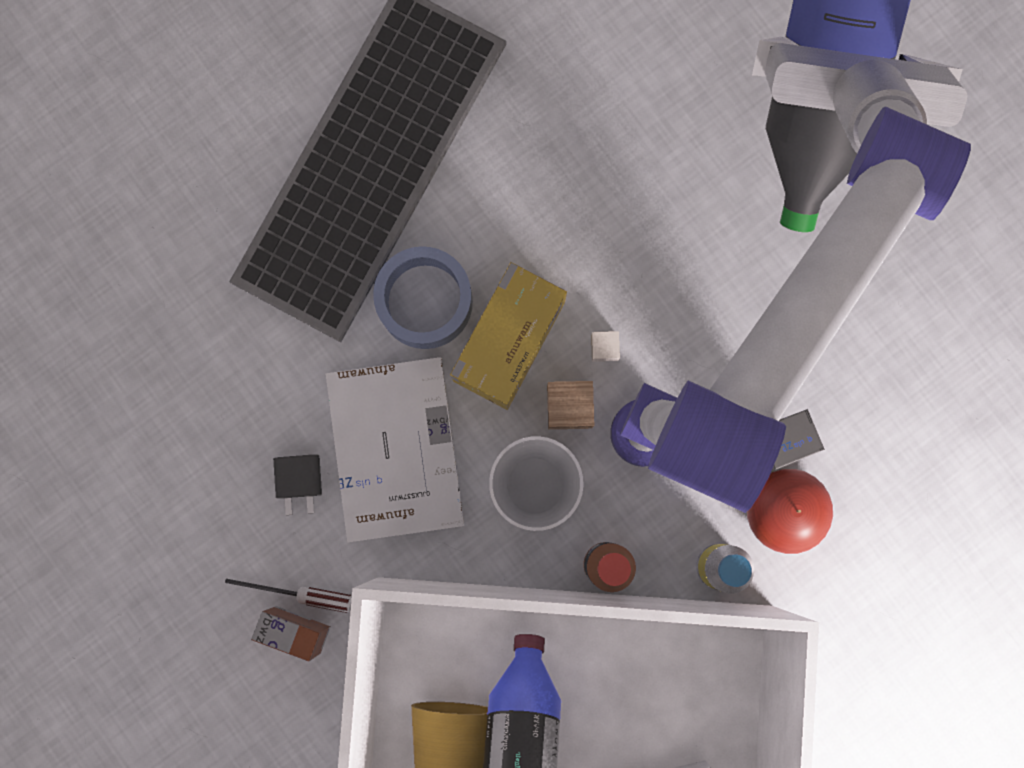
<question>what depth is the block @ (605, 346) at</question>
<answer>It's about 1.42 m away.</answer>
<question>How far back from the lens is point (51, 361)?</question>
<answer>Around 1.45 m.</answer>
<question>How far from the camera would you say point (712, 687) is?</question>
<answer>Around 1.41 m.</answer>
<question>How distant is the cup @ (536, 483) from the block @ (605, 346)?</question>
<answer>Best guess: 0.16 m.</answer>
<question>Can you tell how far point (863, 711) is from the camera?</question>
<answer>I'd say 1.41 m.</answer>
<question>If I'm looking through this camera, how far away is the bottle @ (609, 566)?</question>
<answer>1.30 m, roughly.</answer>
